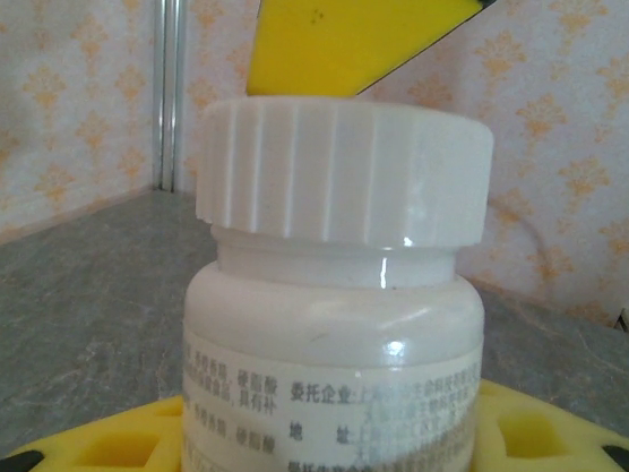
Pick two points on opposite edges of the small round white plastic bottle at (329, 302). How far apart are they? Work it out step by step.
Physical size ≈ 4.1 cm
Endpoints: (186, 296), (483, 310)
Size in the image = √((483 - 186)² + (310 - 296)²) = 297 px
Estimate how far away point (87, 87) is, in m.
0.60
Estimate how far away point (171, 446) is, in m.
0.07
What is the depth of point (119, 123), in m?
0.67
